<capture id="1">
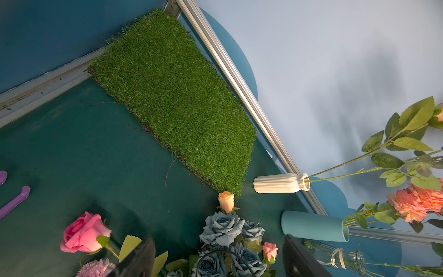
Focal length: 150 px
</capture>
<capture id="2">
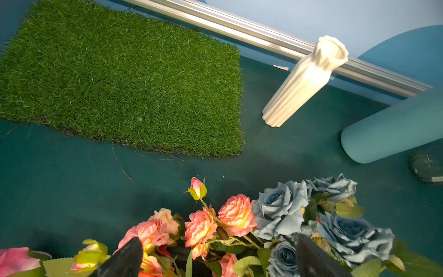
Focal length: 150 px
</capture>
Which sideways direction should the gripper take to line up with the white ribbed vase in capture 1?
Right

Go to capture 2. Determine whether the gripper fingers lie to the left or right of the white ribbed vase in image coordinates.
Left

